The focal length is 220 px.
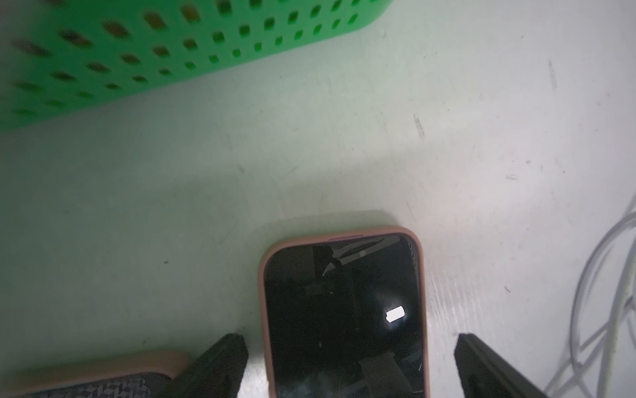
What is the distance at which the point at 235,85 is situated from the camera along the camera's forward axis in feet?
0.31

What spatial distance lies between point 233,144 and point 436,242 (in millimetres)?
113

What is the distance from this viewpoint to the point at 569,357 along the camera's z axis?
15.2 cm

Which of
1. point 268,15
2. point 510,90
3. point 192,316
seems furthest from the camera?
point 510,90

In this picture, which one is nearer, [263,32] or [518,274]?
[263,32]

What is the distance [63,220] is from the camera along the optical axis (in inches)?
3.22

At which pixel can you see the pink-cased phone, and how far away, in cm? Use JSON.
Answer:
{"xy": [344, 310], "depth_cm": 10.2}

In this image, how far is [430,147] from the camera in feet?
0.39

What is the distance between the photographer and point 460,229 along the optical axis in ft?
0.41

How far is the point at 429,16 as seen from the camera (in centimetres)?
11.9

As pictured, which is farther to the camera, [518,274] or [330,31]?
[518,274]

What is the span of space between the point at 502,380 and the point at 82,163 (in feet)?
0.51

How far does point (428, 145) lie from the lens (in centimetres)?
12.0

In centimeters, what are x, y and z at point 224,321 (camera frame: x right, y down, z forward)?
(-4.4, 4.9, 9.7)

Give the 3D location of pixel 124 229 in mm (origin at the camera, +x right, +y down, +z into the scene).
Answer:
(-78, 10, 87)

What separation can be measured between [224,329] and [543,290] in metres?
0.19

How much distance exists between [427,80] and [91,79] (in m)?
0.14

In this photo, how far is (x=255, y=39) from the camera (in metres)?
0.08
